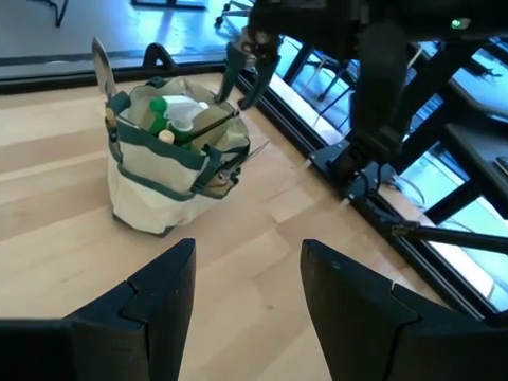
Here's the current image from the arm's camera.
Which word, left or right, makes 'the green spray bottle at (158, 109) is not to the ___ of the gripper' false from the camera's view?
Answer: left
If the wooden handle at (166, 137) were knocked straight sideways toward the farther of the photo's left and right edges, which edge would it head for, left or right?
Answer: right
